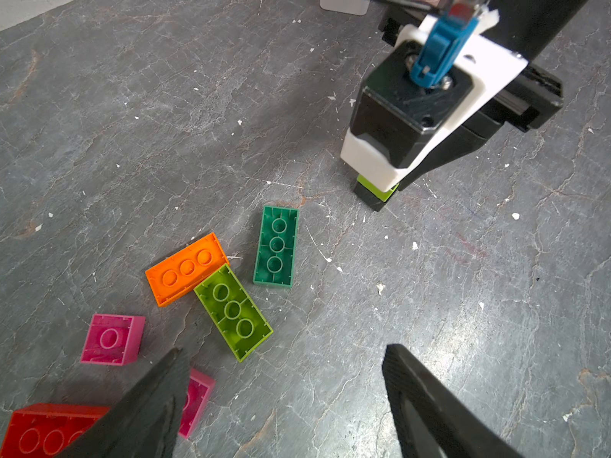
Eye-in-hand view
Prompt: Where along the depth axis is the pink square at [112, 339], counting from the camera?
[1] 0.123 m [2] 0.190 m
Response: 2

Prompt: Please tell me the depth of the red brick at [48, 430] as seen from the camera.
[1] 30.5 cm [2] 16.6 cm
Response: 2

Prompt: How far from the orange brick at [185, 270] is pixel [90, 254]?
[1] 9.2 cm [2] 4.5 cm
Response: 1

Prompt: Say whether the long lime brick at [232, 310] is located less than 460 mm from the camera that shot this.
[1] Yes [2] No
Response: 1

